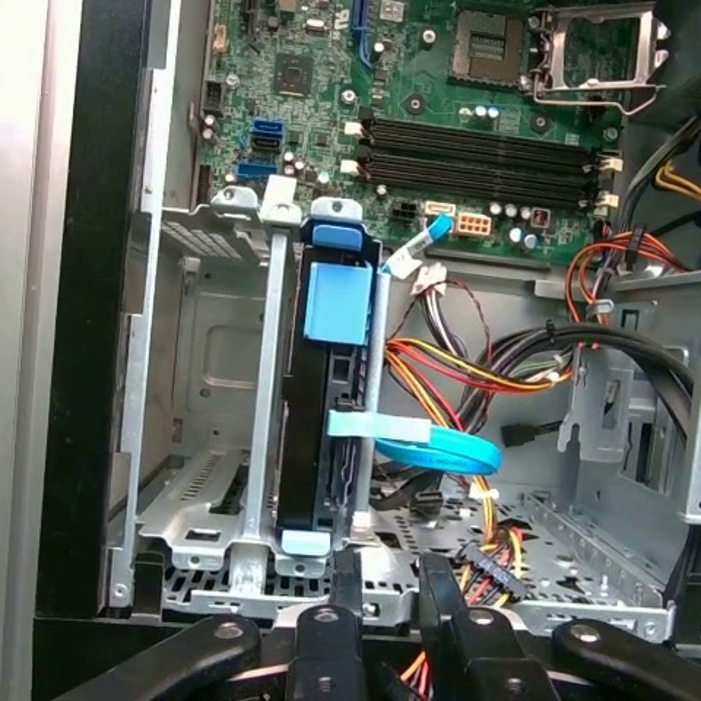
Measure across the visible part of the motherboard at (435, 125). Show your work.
Real size ≈ 24.3 cm
Edge pixels: (201, 113), (618, 136)
Size in the image = √((618 − 201)² + (136 − 113)²) = 418 px
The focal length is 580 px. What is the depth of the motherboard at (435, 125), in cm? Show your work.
Distance = focal length × real size / size in the image = 580 × 24.3 / 418 = 33.7 cm
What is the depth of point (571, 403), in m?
0.305
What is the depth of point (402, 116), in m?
0.333
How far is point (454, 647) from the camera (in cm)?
10.2
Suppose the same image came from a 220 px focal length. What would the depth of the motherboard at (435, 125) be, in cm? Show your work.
Distance = focal length × real size / size in the image = 220 × 24.3 / 418 = 12.8 cm
